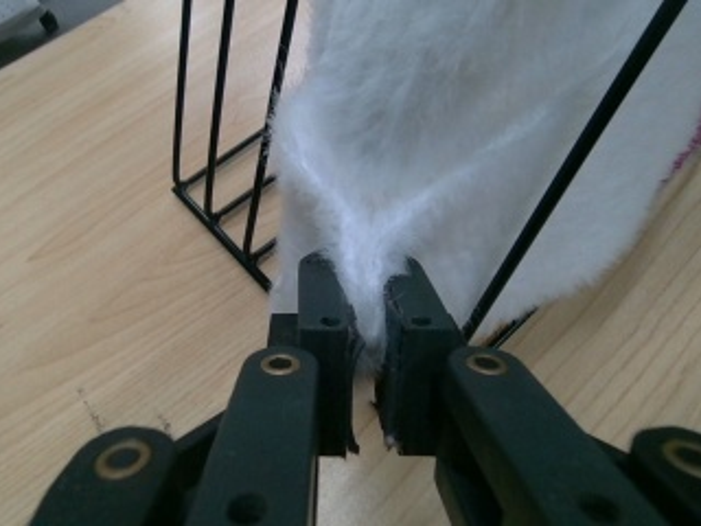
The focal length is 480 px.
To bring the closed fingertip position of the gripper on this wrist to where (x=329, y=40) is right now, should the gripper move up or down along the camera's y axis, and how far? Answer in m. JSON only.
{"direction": "up", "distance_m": 0.052}

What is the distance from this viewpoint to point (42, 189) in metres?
0.243

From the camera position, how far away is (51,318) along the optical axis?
198mm

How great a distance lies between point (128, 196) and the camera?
235mm

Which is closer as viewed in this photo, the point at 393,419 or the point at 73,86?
the point at 393,419

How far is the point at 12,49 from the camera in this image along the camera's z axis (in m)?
1.416

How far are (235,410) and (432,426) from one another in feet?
0.112

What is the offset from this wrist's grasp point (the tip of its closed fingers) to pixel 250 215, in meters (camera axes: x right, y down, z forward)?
(-0.041, -0.027, 0.081)

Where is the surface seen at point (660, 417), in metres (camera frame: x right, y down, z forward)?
(0.100, 0.050, 0.163)

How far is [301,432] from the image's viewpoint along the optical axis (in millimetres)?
57

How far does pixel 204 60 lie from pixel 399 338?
10.99 inches

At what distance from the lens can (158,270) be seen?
0.208 metres

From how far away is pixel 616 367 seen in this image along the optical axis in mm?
173

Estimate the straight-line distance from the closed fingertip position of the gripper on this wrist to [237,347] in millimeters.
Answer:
88

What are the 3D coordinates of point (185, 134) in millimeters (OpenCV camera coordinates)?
(-92, -71, 257)

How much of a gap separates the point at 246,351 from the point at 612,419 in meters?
0.129

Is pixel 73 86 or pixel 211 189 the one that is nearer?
pixel 211 189

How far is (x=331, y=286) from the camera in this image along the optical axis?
0.090 m

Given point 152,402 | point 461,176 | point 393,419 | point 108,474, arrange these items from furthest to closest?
point 152,402
point 461,176
point 393,419
point 108,474

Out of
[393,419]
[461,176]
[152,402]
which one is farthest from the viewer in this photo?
[152,402]

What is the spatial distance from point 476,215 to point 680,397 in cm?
11.6

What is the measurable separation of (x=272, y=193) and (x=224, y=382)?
0.095 metres

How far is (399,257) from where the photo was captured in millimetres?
99

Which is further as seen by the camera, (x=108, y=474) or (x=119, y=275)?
(x=119, y=275)

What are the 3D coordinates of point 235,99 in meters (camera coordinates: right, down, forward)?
(-0.067, -0.094, 0.270)

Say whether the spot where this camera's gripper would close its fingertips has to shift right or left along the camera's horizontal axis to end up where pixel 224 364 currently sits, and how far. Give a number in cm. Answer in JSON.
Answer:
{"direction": "left", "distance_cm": 4.8}

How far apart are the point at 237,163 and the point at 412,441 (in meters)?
0.193
